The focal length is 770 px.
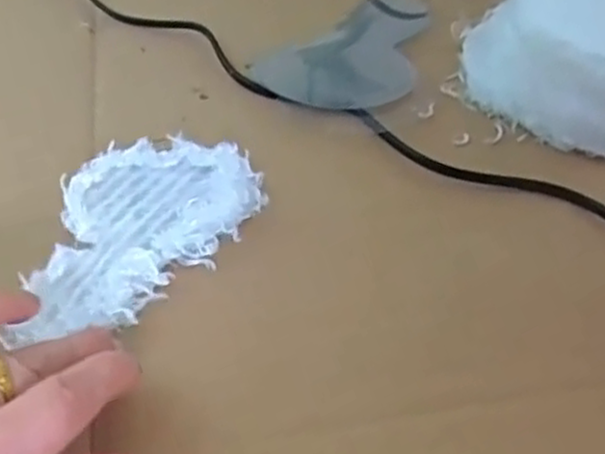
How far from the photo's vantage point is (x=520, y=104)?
38.4cm

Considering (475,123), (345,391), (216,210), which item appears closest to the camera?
(345,391)

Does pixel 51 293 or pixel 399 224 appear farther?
pixel 399 224

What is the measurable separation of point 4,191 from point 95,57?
0.10m

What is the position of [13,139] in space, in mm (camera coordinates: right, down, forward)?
(-150, -45, 397)

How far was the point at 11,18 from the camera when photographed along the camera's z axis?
456 mm

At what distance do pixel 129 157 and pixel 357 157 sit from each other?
111mm

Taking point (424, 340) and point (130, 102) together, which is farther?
point (130, 102)

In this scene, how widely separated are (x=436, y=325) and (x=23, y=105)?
25.1 centimetres

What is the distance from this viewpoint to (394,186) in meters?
0.37

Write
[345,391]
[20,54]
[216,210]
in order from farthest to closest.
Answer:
[20,54] > [216,210] > [345,391]

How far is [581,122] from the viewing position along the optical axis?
0.36 m

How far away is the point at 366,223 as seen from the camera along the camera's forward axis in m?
0.36

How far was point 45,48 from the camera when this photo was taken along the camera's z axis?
443mm

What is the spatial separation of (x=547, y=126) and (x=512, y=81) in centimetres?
2.9

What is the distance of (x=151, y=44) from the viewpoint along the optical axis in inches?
17.35

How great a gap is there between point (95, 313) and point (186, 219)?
0.06 metres

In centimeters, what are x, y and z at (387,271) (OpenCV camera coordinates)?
(3.8, 2.0, 34.2)

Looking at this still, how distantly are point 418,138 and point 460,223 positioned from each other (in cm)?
5.9

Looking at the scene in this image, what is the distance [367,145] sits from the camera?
1.260ft

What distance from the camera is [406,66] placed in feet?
1.36

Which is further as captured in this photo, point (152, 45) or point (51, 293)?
point (152, 45)

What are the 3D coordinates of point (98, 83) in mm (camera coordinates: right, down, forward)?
(-113, -79, 425)
